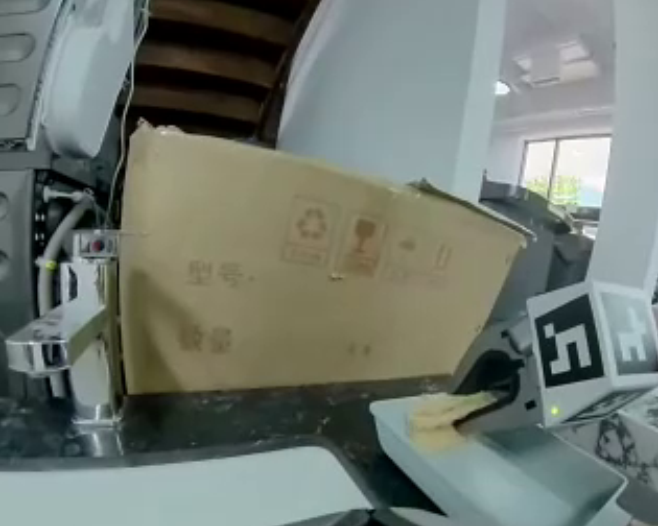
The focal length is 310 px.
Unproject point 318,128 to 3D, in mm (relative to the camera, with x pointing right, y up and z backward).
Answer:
(-57, 671, -1600)

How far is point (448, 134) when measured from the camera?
0.760m

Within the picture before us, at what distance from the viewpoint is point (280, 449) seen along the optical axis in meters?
0.261

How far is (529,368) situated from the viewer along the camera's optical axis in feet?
0.711

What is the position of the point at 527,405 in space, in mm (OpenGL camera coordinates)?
(165, -111, -211)

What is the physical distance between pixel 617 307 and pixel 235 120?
2.341 m

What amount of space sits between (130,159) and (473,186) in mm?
703

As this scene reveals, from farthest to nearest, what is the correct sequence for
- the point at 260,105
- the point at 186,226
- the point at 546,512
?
the point at 260,105 > the point at 186,226 > the point at 546,512

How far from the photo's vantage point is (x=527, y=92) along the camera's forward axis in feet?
11.341

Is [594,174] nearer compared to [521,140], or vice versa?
[594,174]

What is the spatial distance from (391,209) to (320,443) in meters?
0.270

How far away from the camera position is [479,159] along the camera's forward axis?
0.747m

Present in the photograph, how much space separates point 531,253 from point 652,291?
0.569m

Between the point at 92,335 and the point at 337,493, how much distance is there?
22.7cm

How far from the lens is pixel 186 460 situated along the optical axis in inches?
8.96

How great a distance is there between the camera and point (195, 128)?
2.129m

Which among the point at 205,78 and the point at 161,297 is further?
the point at 205,78

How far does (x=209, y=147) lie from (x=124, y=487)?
308 millimetres

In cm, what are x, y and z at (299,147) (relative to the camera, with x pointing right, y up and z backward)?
(-16.7, 65.9, -183.8)

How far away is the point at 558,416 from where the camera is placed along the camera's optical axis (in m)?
0.158

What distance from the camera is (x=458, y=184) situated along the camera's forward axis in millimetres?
729

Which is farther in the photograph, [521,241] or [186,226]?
[521,241]

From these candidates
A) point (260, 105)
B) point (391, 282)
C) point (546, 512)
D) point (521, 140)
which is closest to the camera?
point (546, 512)
